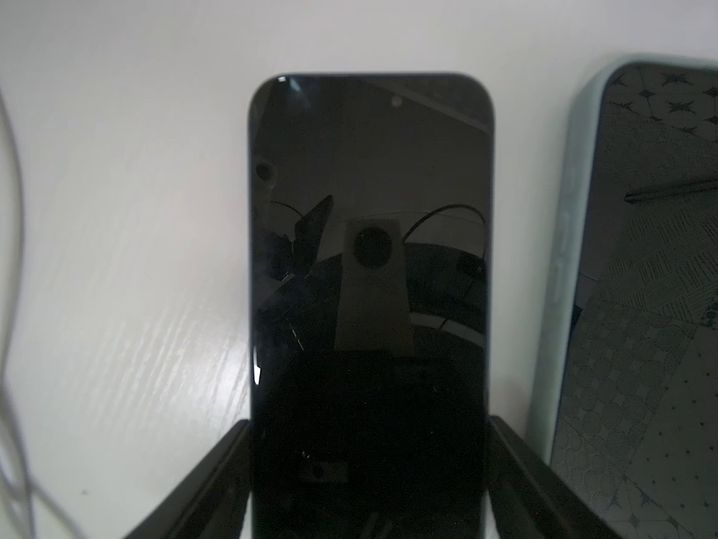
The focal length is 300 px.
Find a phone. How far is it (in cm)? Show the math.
Pixel: (371, 156)
Opposite edges: (251, 306), (487, 306)
Span in the image = 487 - 251 = 236 px
Physical span ≈ 7.0 cm
Depth = focal length · physical span / span in the image = 300 · 7.0 / 236 = 8.9 cm
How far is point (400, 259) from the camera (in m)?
0.088
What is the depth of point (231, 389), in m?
0.100
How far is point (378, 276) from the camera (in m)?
0.088
